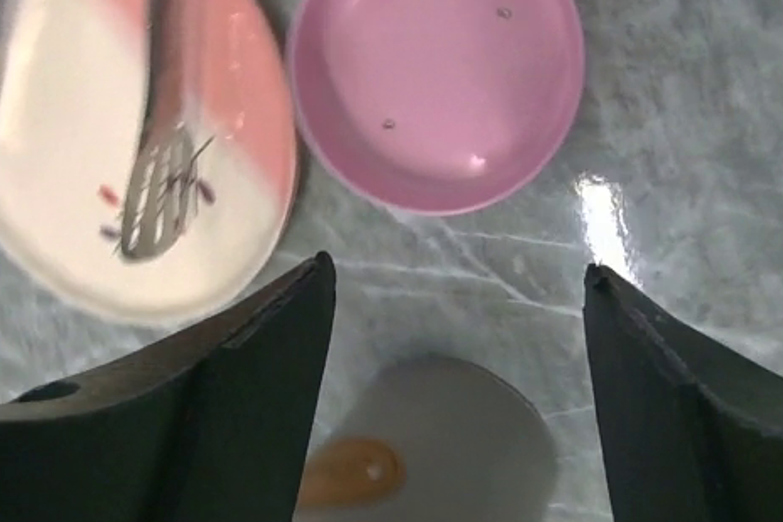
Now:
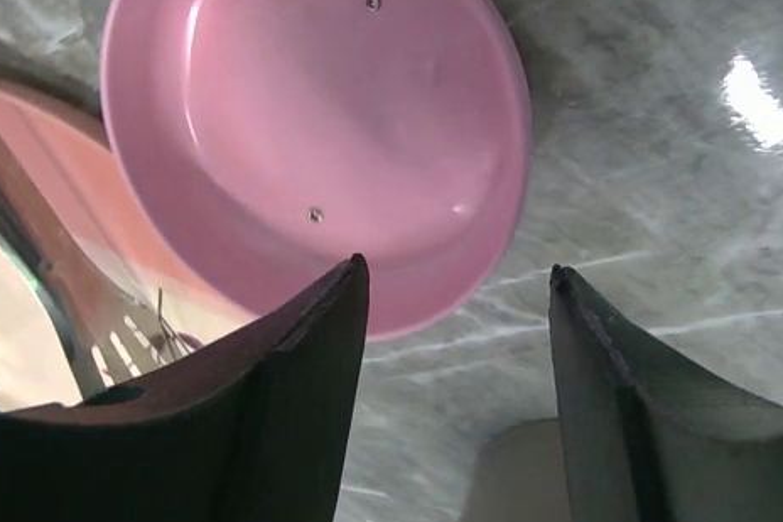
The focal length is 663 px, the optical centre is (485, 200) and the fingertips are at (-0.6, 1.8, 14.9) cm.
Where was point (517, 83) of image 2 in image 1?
[571, 102]
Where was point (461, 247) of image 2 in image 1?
[463, 188]
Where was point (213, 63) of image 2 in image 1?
[377, 0]
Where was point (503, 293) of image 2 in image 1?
[473, 242]
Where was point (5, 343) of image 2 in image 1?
[17, 130]
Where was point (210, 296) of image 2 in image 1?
[249, 159]
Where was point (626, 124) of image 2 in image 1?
[612, 156]
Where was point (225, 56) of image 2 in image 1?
[387, 0]
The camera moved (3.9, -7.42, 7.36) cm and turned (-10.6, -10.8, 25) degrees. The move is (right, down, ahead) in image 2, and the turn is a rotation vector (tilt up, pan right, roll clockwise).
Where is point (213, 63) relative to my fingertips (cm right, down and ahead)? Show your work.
Same point in image 1: (377, 0)
Lens distortion: small
Corrected for the turn = (377, 0) rotated by (10.6, 10.8, -25) degrees = (392, -90)
Disparity in x = 392 - 213 = 179 px
Pixels from centre = 392 - 485 = -93 px
Depth = (focal length · move right - pixels from centre · move ahead) / disparity = (663 · 3.9 - (-93) · 7.36) / 179 = (2585.7 - (-684.48)) / 179 = 3270.18 / 179 = 18.3 cm
Right of the camera = (x - centre x) · depth / focal length = (213 - 485) · 18.3 / 663 = -7.5 cm
Down from the camera = (y - centre y) · depth / focal length = (63 - 200) · 18.3 / 663 = -3.8 cm
From the fingertips = (right, down, depth) - fingertips = (-7.5, -3.8, 18.3) - (-0.6, 1.8, 14.9) = (-6.9, -5.6, 3.4) cm
Is that point where the fingertips would close? no
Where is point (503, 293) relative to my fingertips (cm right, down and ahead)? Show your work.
Same point in image 1: (473, 242)
Lens distortion: small
Corrected for the turn = (473, 242) rotated by (10.6, 10.8, -25) degrees = (588, 96)
Disparity in y = 96 - 293 = -197 px
Pixels from centre = 96 - 200 = -104 px
Depth = (focal length · move down - pixels from centre · move ahead) / disparity = (663 · (-7.42) - (-104) · 7.36) / (-197) = (-4919.46 - (-765.44)) / (-197) = -4154.02 / (-197) = 21.1 cm
Right of the camera = (x - centre x) · depth / focal length = (503 - 485) · 21.1 / 663 = 0.6 cm
Down from the camera = (y - centre y) · depth / focal length = (293 - 200) · 21.1 / 663 = 3.0 cm
From the fingertips = (right, down, depth) - fingertips = (0.6, 3.0, 21.1) - (-0.6, 1.8, 14.9) = (1.2, 1.2, 6.2) cm
Is that point where the fingertips would close? no
